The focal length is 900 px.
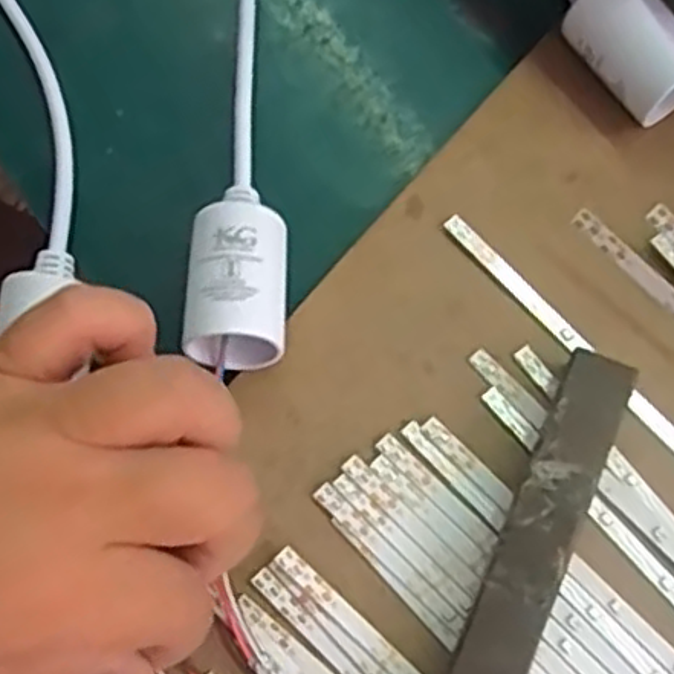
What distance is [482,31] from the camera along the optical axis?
1.049 feet

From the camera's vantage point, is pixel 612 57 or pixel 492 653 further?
pixel 612 57

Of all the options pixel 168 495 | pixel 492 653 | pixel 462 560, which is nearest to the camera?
pixel 168 495

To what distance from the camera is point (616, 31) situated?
0.285 metres

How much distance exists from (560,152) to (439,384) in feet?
0.292

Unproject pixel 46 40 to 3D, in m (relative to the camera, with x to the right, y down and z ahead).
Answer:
(-0.097, -0.099, 0.321)

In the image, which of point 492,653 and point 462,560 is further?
point 462,560

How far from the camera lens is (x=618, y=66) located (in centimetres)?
28.9

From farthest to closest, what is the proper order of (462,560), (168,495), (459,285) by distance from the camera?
(459,285) > (462,560) > (168,495)

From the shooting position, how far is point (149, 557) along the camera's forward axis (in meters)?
0.217

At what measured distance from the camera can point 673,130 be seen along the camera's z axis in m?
0.303

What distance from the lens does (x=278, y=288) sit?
0.871 feet

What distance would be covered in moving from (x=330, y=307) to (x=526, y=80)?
0.103 m

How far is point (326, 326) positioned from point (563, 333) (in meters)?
0.074

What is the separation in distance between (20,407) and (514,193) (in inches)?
6.56

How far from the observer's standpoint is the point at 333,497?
263mm

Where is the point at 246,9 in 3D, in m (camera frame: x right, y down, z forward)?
(-0.030, -0.109, 0.317)

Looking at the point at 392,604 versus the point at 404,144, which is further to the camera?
the point at 404,144

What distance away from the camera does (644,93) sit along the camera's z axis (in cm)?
28.7

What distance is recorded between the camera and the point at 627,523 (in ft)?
0.854

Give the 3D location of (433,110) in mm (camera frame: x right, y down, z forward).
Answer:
(32, -75, 308)

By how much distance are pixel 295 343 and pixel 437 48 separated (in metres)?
0.117

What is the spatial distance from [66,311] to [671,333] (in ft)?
0.588
